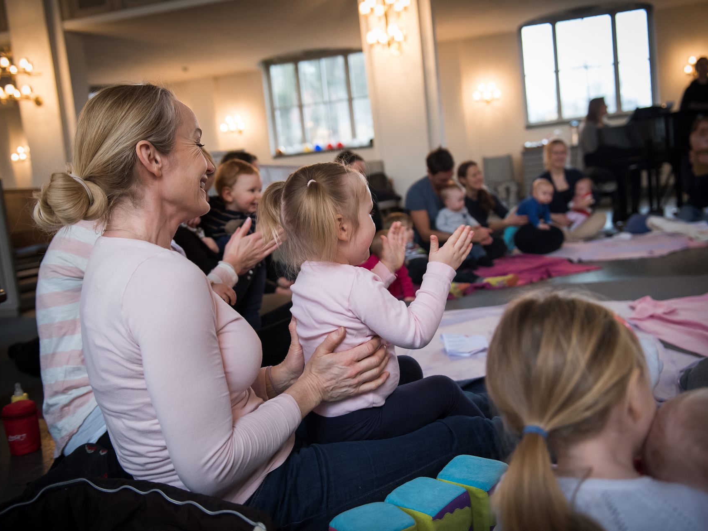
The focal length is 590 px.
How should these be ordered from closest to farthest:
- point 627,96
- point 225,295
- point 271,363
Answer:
point 225,295 < point 271,363 < point 627,96

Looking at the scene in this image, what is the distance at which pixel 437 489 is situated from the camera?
116cm

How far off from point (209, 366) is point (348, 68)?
12.7m

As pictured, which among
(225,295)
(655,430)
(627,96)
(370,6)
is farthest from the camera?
(627,96)

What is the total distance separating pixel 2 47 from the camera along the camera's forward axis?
29.4 ft

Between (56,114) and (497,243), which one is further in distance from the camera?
(56,114)

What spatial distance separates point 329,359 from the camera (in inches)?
49.5

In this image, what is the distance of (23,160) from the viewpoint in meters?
15.1

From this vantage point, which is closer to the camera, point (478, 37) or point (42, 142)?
point (42, 142)

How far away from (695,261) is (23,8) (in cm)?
859

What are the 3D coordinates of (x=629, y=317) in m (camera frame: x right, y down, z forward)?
(1.33, 0.25, 2.82)

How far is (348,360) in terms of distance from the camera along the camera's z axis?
127 centimetres

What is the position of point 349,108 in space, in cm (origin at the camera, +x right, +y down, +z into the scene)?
(-11, -350, 1318)

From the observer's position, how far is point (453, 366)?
2463 millimetres

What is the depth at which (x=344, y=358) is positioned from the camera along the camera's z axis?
1268mm

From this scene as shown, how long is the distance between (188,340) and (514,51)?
1227 cm

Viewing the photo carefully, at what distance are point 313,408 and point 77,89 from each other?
27.6 ft

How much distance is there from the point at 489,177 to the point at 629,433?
37.7ft

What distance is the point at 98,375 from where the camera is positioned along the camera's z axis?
1066mm

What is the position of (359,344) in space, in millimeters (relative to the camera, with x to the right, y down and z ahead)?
(13, 182, 1362)

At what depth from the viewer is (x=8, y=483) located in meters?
2.02

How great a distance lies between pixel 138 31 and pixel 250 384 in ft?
31.3

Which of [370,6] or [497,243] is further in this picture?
[370,6]
